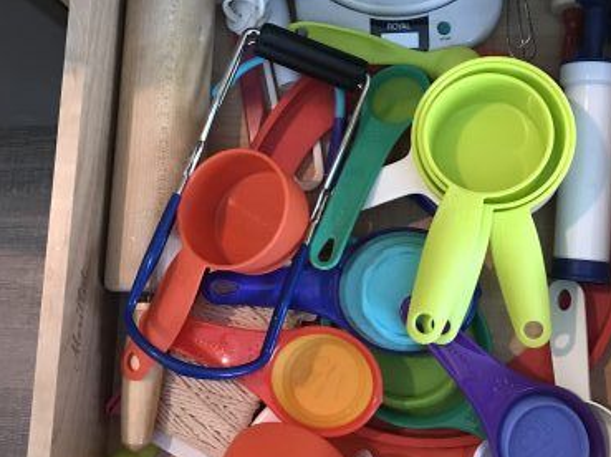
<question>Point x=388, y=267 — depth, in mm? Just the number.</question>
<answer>1033</answer>
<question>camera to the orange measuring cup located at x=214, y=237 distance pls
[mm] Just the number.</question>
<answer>1035</answer>
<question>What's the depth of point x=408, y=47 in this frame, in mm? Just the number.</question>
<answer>1089</answer>
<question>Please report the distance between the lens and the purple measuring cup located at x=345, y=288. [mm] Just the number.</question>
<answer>1032</answer>
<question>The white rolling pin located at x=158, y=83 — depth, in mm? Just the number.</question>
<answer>1050</answer>
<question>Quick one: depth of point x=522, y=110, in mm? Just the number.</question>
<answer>1003</answer>
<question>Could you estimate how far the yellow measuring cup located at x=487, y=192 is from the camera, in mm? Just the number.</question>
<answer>967</answer>
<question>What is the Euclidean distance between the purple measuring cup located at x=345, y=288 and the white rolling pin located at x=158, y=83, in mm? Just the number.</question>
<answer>194</answer>
